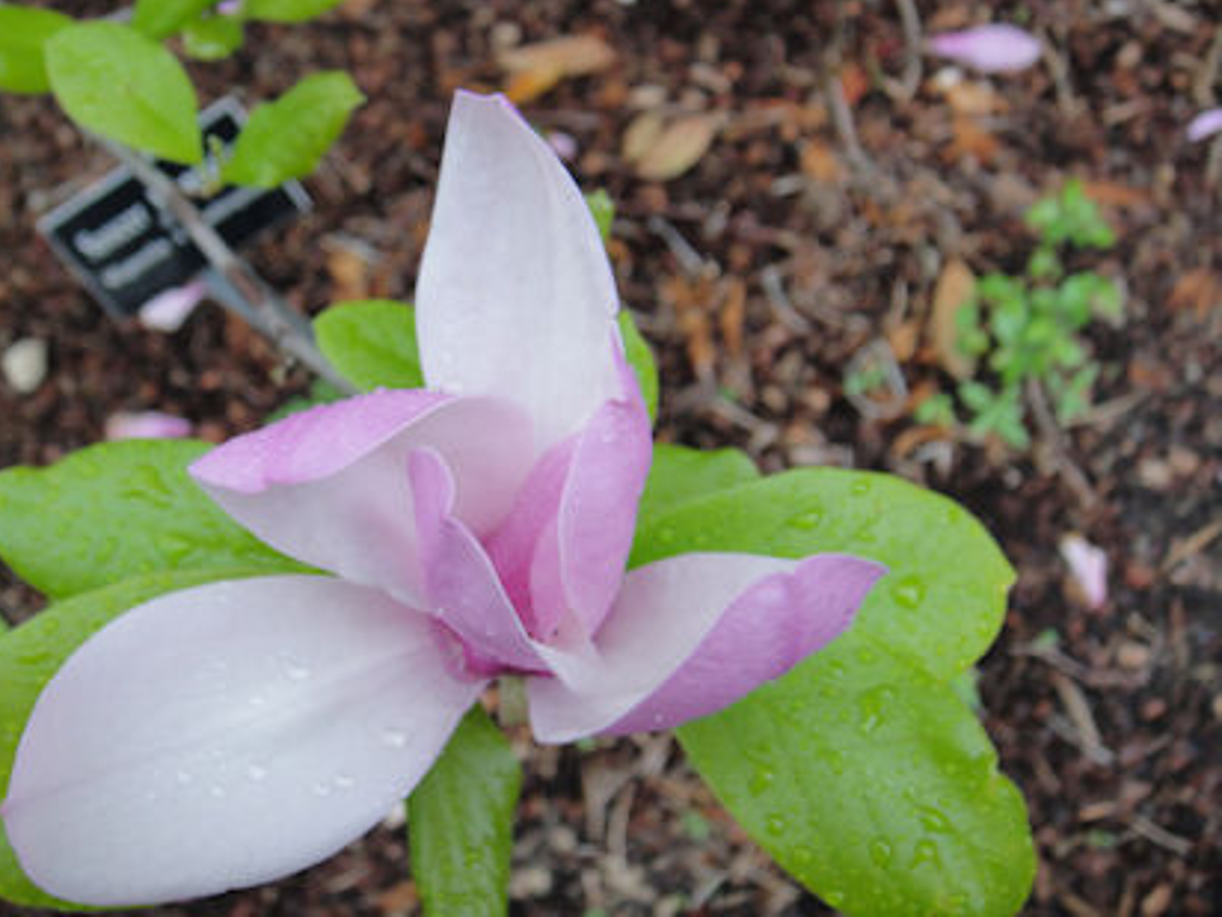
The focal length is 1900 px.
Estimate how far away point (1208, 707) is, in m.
0.55
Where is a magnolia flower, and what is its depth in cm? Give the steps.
Position in the image: (413, 583)
Opposite edges: (51, 891), (633, 381)
Apparent span = √((633 - 51)² + (891 - 381)²) = 774 px
Physical span ≈ 12.1 cm
Distance = focal length · physical span / apparent span = 1900 · 12.1 / 774 = 29.7 cm
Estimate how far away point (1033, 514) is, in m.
0.57
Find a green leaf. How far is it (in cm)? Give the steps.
Position in the image: (867, 526)
Opposite edges: (645, 520), (1003, 600)
Apparent span = √((1003 - 645)² + (600 - 520)²) = 367 px
Physical span ≈ 6.5 cm
Distance = focal length · physical span / apparent span = 1900 · 6.5 / 367 = 33.7 cm
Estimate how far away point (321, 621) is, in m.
0.31
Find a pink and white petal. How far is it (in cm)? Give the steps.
Position in the image: (514, 277)
Opposite edges: (476, 96), (553, 443)
Apparent span = √((553 - 476)² + (443 - 96)²) = 355 px
Physical span ≈ 5.8 cm
Distance = focal length · physical span / apparent span = 1900 · 5.8 / 355 = 31.0 cm
